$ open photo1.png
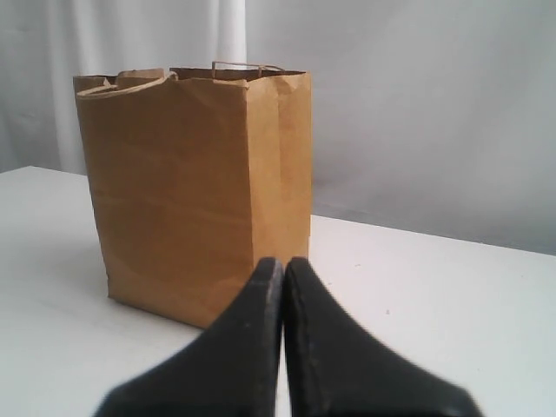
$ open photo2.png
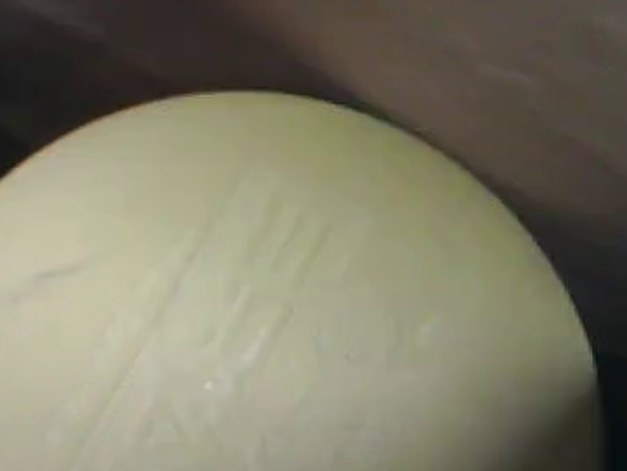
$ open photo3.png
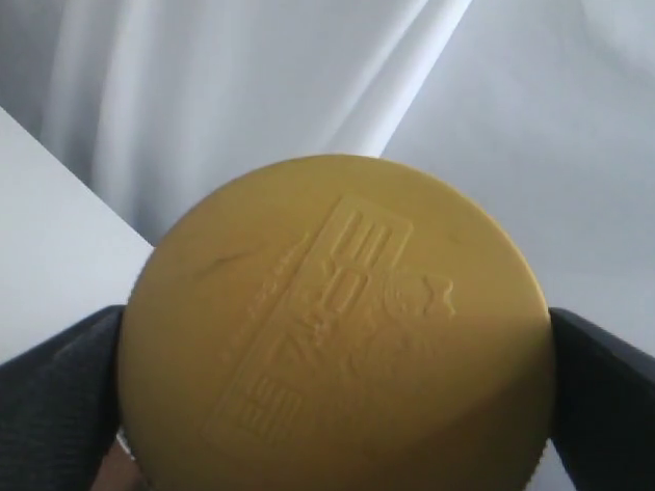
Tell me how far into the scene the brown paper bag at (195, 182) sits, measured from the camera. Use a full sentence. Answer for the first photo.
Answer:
Looking through the camera, the brown paper bag at (195, 182) is about 0.391 metres away.
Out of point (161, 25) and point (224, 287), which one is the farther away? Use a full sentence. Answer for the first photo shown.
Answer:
As for point (161, 25) and point (224, 287), the farther away is point (161, 25).
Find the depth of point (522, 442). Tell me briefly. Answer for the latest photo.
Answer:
Judging by eye, point (522, 442) is 0.080 metres from the camera.
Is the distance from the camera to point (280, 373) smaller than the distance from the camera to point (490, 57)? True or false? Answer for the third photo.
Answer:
True.
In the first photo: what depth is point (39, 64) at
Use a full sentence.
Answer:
Relative to the camera, point (39, 64) sits at a depth of 1.009 metres.
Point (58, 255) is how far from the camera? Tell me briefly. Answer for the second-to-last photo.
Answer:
The photo places point (58, 255) at a depth of 0.081 metres.
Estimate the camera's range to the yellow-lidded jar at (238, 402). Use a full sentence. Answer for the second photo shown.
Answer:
Relative to the camera, the yellow-lidded jar at (238, 402) sits at a depth of 0.077 metres.
